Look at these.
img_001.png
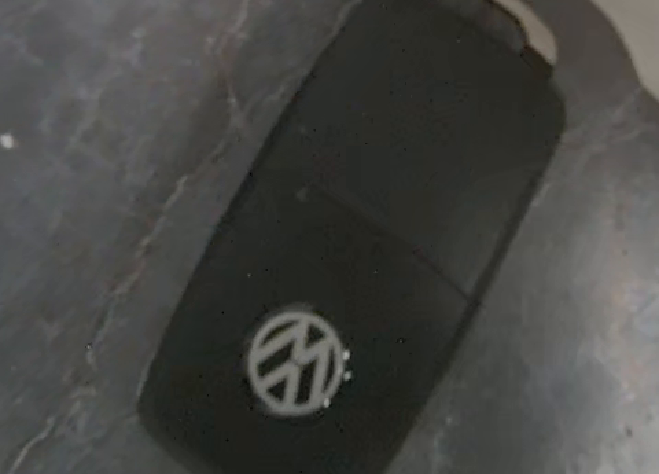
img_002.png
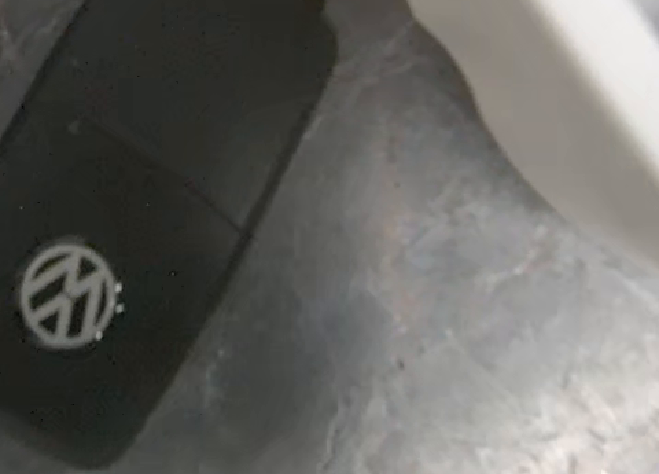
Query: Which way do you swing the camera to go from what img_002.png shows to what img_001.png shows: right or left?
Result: Left
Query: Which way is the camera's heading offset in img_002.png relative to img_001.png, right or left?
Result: Right
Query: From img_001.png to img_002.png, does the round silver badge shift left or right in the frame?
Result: Left
